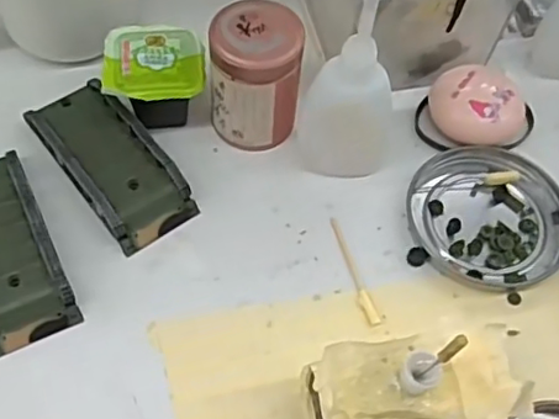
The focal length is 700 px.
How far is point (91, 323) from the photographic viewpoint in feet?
1.037

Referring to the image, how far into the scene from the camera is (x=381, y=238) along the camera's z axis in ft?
1.141

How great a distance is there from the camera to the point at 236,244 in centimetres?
34.2

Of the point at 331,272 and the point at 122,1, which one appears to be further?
the point at 122,1

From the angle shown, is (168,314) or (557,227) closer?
(168,314)

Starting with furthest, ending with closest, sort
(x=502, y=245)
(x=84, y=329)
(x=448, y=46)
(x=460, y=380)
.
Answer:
1. (x=448, y=46)
2. (x=502, y=245)
3. (x=84, y=329)
4. (x=460, y=380)

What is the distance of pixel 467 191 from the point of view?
1.201 feet

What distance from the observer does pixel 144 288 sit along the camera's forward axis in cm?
32.7

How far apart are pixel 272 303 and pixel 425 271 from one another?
76mm

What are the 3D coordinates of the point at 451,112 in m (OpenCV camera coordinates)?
(0.090, -0.051, 0.372)

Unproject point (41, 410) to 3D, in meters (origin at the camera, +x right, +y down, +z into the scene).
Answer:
(-0.103, 0.087, 0.296)

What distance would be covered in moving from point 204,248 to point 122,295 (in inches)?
1.77

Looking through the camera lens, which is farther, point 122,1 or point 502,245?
point 122,1

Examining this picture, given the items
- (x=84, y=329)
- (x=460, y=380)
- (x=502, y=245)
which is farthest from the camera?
(x=502, y=245)

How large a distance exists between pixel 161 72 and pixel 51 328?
0.134m

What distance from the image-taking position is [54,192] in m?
0.350

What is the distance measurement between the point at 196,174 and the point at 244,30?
77 mm

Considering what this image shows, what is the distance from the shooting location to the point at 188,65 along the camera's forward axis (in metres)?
0.350

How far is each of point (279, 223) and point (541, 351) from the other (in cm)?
13.6

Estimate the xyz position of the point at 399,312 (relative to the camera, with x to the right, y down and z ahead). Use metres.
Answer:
(0.055, 0.048, 0.326)

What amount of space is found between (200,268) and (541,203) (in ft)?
0.579

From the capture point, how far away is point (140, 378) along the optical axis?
0.998ft

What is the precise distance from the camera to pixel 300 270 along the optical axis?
0.336m
